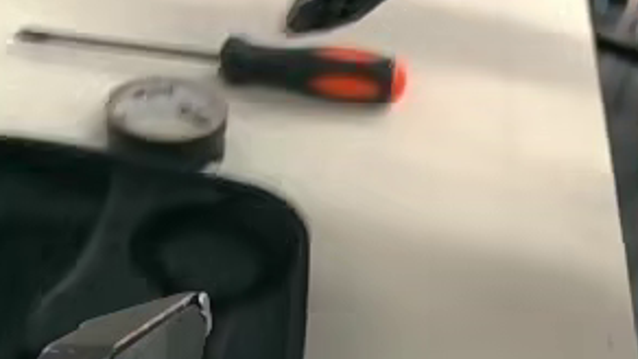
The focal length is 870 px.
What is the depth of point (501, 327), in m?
0.33
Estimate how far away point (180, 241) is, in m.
0.29
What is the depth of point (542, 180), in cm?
40.1
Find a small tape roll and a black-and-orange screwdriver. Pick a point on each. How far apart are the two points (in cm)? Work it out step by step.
Small tape roll: at (156, 114), depth ≈ 34.5 cm
Black-and-orange screwdriver: at (341, 75), depth ≈ 39.8 cm
Gap in the image plane ≈ 7.5 cm
Depth gap = 39.8 − 34.5 = 5.3 cm
Straight-line distance = √(gap in the image plane² + depth gap²) = √(7.5² + 5.3²) = 9.2 cm
